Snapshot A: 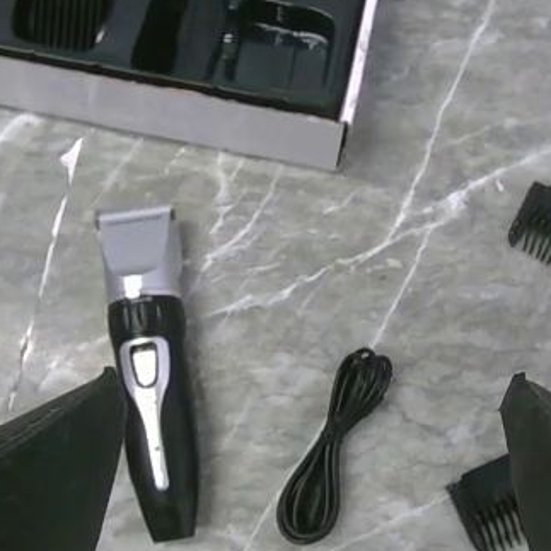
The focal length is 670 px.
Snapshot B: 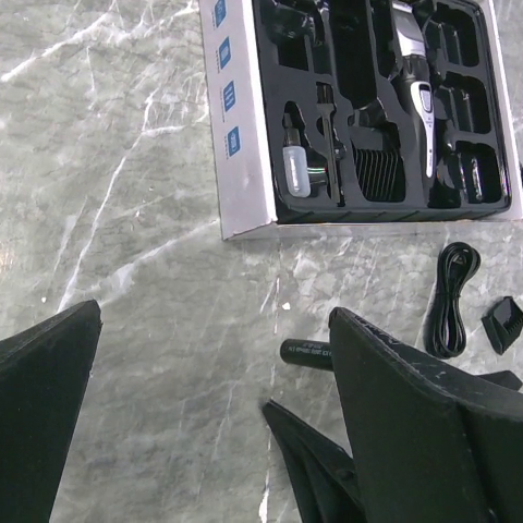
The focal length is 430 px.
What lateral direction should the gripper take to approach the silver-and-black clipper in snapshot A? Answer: Left
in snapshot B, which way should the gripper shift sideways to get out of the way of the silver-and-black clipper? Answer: Left
